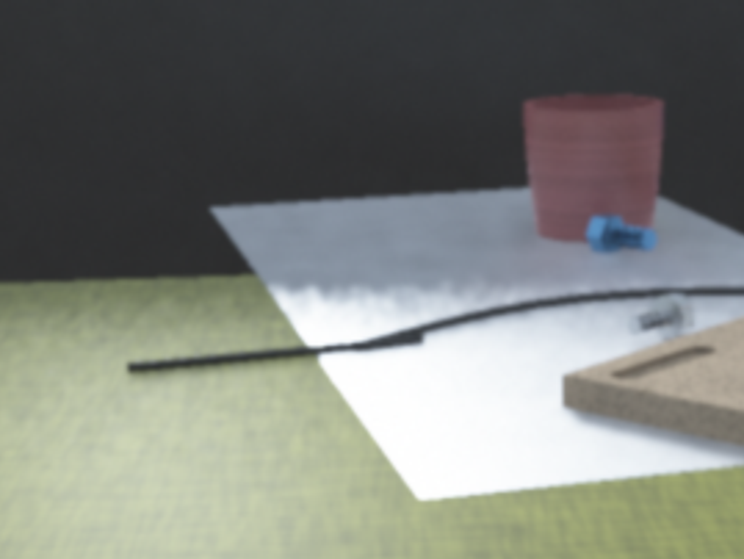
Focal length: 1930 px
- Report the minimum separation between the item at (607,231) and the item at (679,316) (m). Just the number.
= 0.16
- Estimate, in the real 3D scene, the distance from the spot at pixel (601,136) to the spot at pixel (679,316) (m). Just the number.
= 0.23
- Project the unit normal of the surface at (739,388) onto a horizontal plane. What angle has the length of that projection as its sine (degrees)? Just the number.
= 0
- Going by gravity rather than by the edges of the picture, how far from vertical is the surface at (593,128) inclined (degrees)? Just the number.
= 2
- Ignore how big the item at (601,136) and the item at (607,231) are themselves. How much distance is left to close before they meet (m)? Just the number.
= 0.01
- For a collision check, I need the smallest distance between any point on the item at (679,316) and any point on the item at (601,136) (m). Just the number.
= 0.21
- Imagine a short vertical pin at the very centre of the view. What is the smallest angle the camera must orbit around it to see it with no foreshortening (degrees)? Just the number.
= 12
